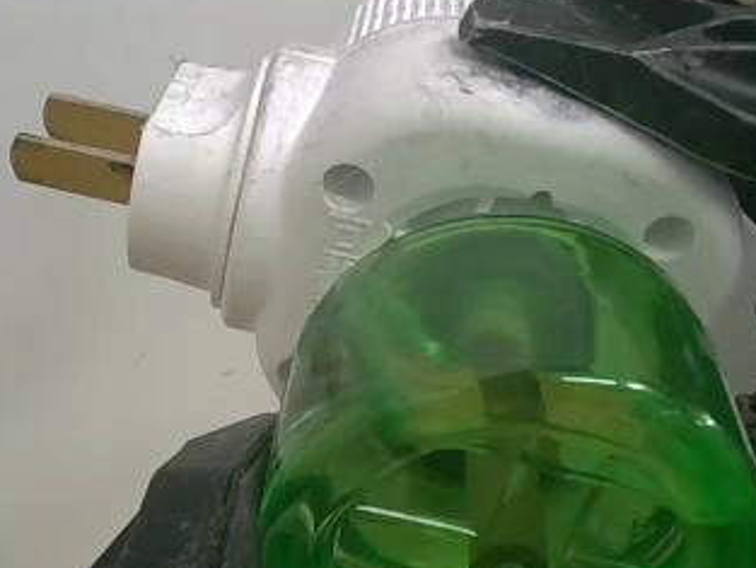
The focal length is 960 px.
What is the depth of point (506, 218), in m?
0.086
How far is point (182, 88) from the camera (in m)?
0.105
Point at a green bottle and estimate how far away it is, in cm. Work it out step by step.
Pixel: (513, 518)
Opposite edges: (271, 466), (754, 466)
Span in pixels = 754 - 271 = 483 px
Actual span ≈ 3.7 cm
Distance from the camera = focal length × actual span / span in pixels = 960 × 3.7 / 483 = 7.4 cm
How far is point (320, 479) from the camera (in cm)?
7.3
